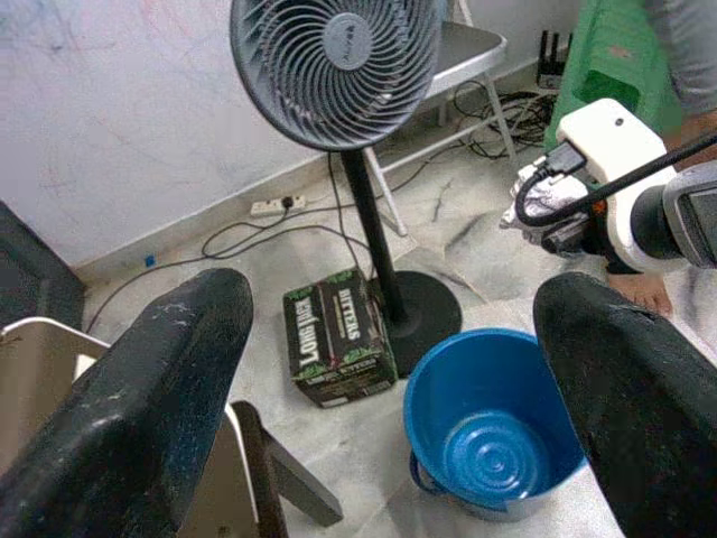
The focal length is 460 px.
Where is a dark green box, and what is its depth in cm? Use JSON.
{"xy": [342, 363], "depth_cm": 87.4}
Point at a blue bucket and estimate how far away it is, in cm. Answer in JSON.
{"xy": [489, 428], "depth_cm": 86.9}
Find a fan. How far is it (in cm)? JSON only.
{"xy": [337, 72], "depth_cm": 54.9}
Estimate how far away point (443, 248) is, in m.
1.187
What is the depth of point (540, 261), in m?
1.098
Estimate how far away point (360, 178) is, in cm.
78.3
